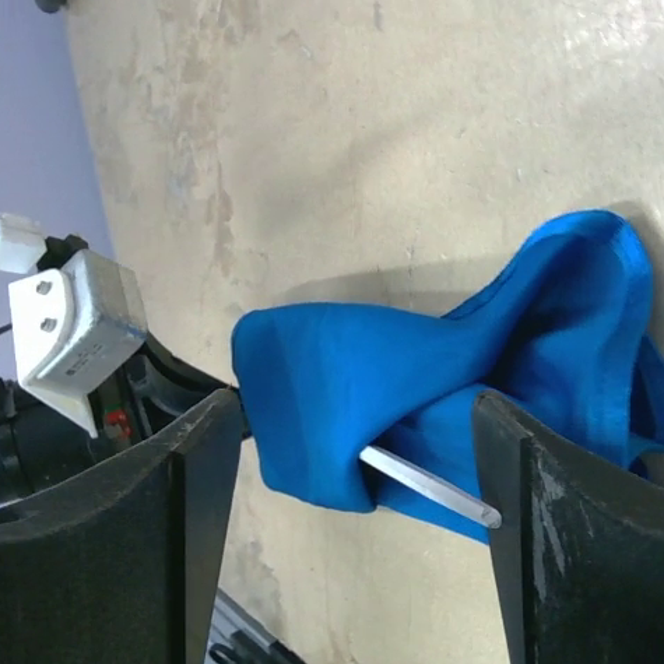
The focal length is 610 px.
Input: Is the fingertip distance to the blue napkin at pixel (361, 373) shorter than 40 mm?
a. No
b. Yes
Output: a. No
